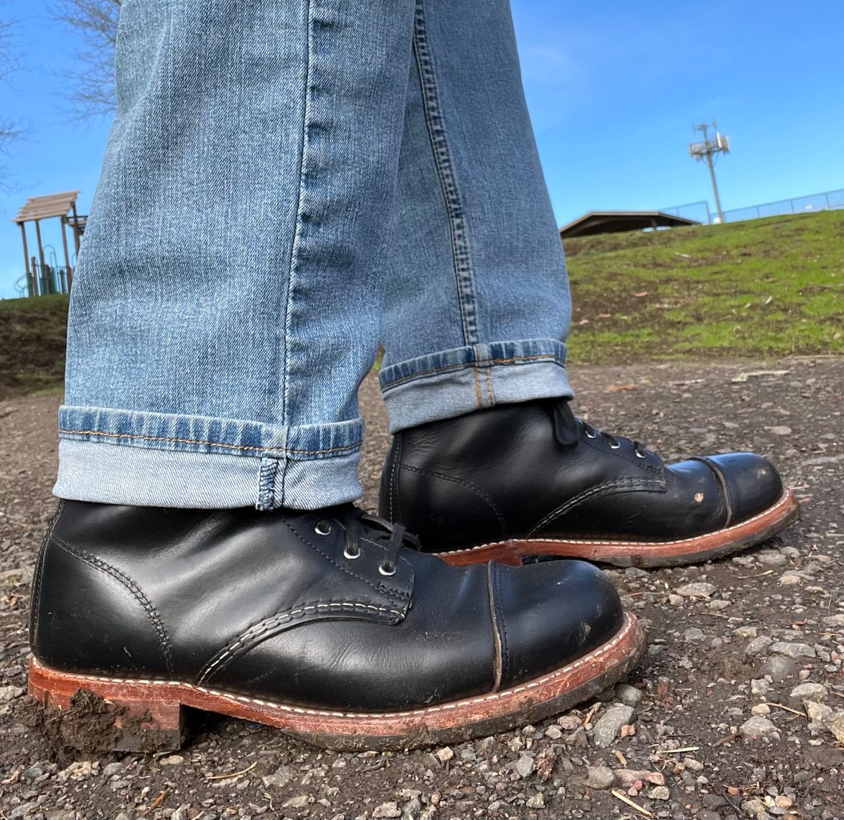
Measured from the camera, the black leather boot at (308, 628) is 0.554 m away.
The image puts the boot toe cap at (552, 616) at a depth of 0.567 m.
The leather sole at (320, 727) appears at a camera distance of 0.548 m.
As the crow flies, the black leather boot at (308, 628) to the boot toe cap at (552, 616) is 0.122 m.
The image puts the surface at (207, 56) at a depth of 0.535 m.
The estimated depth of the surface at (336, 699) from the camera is 0.548 m.
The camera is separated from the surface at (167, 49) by 0.535 m.
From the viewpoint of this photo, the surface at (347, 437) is 0.565 m away.
